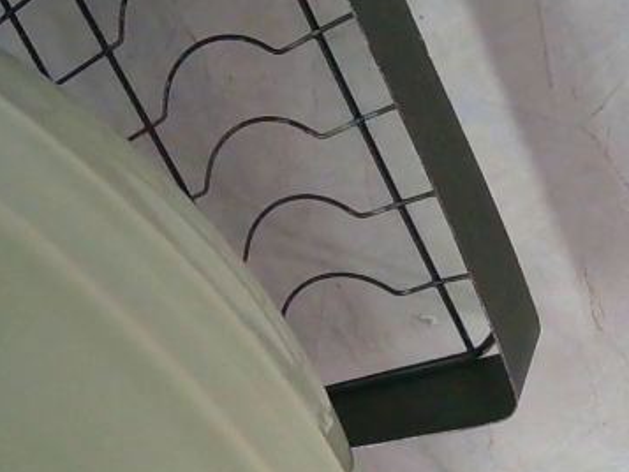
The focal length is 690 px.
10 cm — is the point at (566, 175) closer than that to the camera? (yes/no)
No.
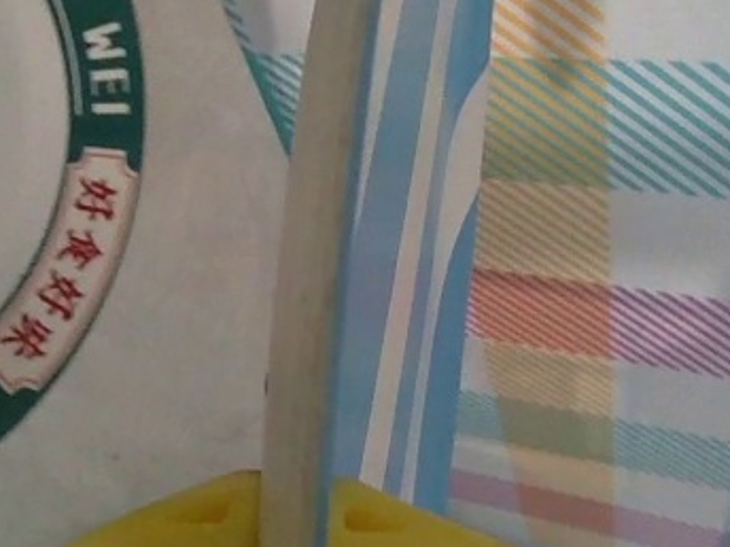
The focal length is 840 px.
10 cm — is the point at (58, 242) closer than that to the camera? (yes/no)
No.
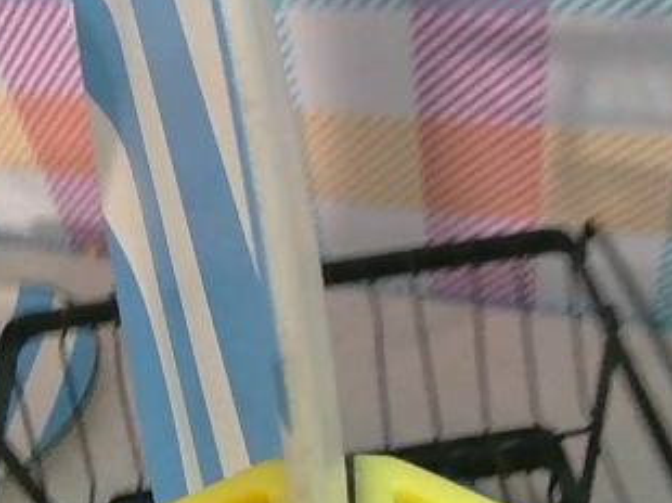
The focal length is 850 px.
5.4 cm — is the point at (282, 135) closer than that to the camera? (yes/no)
No.
